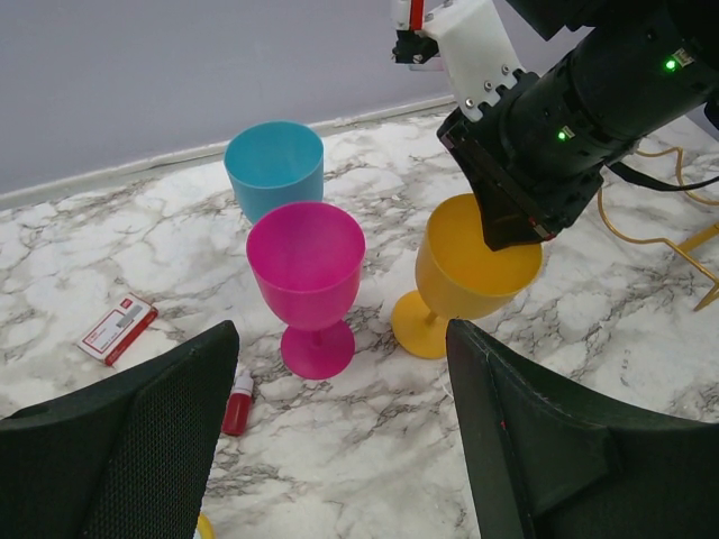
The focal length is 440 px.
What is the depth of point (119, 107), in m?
0.531
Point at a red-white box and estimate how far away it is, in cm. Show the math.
Pixel: (117, 329)
Endpoints: (105, 316), (133, 342)
Apparent span = √((133 − 105)² + (342 − 316)²) = 38 px
Actual span ≈ 3.9 cm
Distance from the camera = focal length × actual span ÷ apparent span = 440 × 3.9 ÷ 38 = 45.2 cm
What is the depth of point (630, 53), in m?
0.178
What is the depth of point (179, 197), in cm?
55.4
